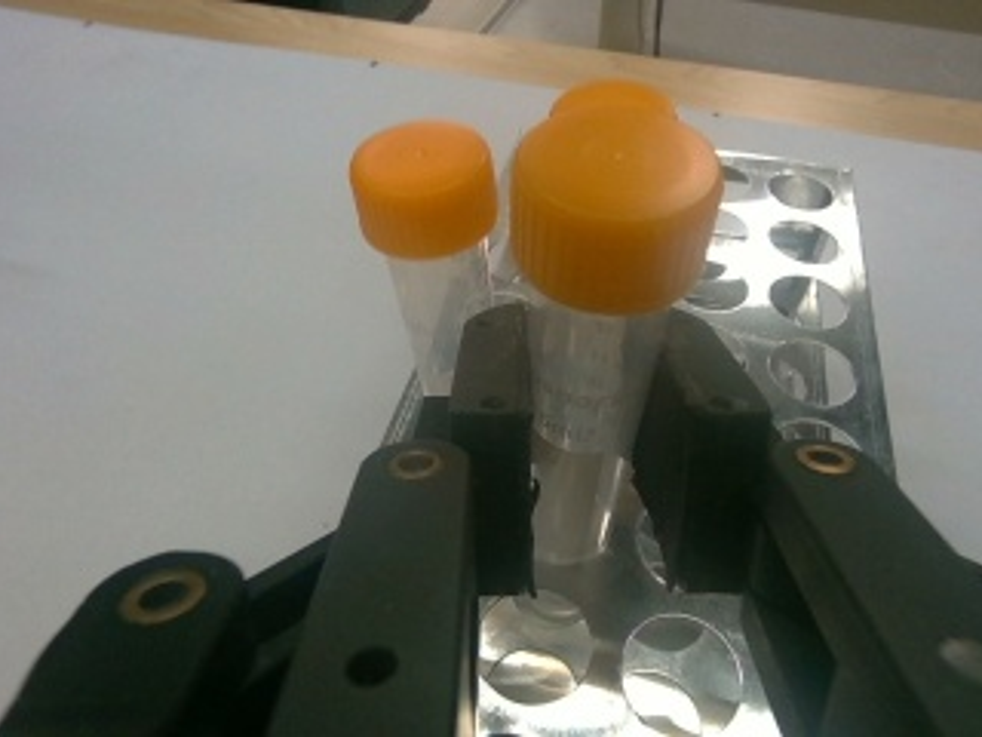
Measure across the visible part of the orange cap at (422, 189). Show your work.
Physical span ≈ 2.0 cm
Endpoints: (358, 203), (493, 175)
Apparent span = √((493 − 358)² + (203 − 175)²) = 138 px
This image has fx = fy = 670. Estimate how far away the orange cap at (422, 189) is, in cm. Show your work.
Depth = focal length × physical span / apparent span = 670 × 2.0 / 138 = 9.7 cm
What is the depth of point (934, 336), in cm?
25.8
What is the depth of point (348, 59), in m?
0.396
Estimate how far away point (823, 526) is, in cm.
6.4
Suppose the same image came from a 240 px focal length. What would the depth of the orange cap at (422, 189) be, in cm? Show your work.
Depth = focal length × physical span / apparent span = 240 × 2.0 / 138 = 3.5 cm
